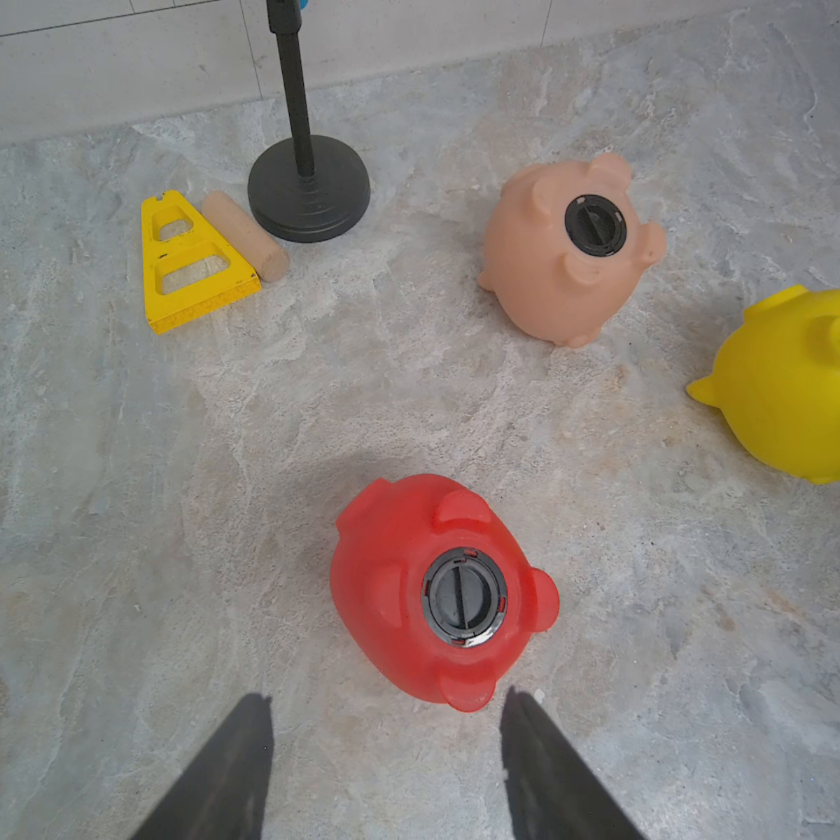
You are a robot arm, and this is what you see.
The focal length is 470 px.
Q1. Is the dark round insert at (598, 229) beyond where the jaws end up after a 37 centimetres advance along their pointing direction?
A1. no

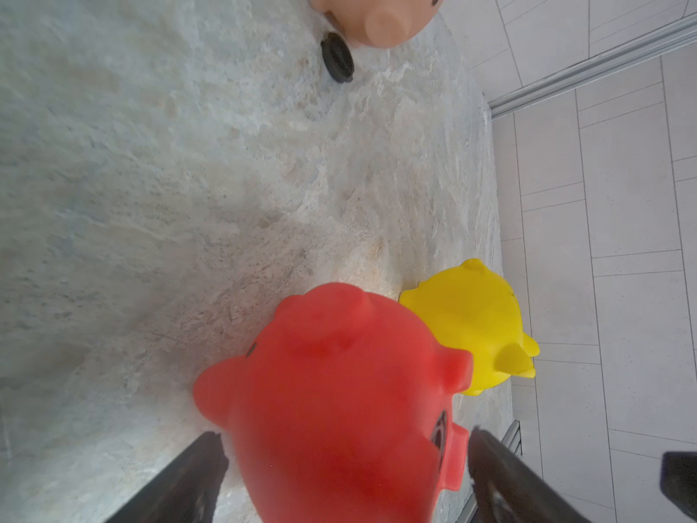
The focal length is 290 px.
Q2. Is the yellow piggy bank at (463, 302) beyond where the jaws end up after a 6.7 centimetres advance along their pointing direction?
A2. yes

